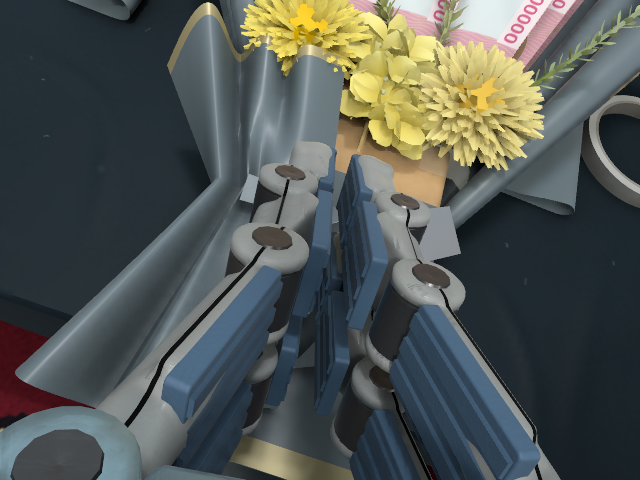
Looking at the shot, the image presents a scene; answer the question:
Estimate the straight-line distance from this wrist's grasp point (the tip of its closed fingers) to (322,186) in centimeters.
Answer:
2.4

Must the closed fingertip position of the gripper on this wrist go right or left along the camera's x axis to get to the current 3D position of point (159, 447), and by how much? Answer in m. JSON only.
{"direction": "left", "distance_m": 0.020}

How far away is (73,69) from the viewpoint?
0.994 feet

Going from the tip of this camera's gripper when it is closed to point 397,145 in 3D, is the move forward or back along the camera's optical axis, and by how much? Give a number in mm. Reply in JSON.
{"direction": "forward", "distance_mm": 85}

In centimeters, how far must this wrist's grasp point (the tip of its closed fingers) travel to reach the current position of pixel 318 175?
2.6

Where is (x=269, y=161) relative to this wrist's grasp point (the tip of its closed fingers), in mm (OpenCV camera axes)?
(-24, -36, 71)

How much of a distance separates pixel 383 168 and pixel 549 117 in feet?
0.513

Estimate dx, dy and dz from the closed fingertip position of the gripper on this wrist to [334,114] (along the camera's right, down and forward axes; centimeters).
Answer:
(0.5, -5.9, 8.0)

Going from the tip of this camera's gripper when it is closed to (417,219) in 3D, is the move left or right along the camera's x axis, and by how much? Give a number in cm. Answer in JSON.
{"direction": "right", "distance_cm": 2.3}

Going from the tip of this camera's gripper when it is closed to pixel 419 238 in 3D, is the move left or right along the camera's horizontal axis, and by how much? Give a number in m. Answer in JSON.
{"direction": "right", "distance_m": 0.024}

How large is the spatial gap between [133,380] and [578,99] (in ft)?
0.875

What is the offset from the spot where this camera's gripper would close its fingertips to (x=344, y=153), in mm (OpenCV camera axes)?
(11, -44, 100)

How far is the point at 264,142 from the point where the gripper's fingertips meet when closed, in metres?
0.090

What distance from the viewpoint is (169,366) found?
63 mm

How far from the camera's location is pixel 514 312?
0.293 metres

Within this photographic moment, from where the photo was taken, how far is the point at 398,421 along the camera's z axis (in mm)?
103

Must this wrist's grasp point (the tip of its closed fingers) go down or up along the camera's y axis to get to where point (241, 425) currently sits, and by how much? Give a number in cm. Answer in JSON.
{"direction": "down", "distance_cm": 3.7}

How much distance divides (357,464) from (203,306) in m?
0.053

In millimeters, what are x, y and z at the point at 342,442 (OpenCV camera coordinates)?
(5, 46, 114)

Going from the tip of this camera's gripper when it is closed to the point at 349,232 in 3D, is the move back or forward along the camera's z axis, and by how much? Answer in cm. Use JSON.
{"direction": "back", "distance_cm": 2.2}
